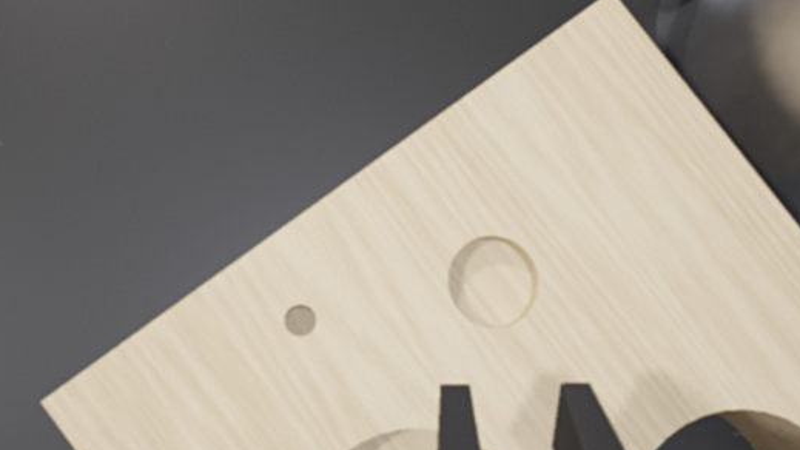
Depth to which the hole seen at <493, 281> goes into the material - 0.2 inches
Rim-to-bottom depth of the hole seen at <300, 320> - 0.3 inches
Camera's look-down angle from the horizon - 77°
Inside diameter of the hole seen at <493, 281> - 0.8 inches
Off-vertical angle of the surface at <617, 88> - 90°
